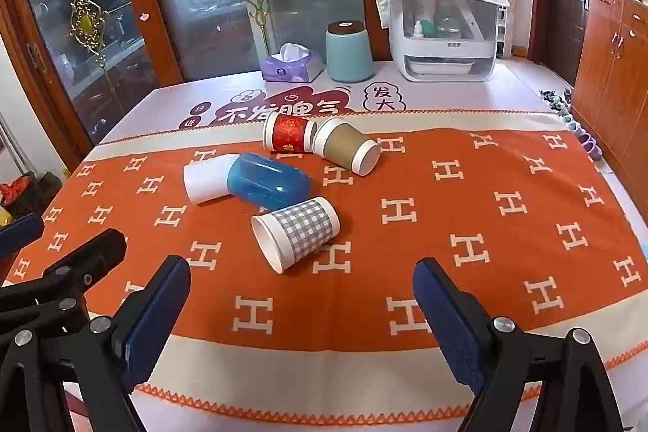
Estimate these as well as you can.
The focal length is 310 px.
Q: First claim: the red cup located at (292, 134) is not nearer the camera than the white cup located at (289, 233). Second claim: the white cup located at (289, 233) is not nearer the camera than the red cup located at (292, 134). Which is accurate, the first claim or the second claim?
A: the first claim
Q: Does the white cup located at (289, 233) fail to be nearer the camera than the red cup located at (292, 134)?
A: no
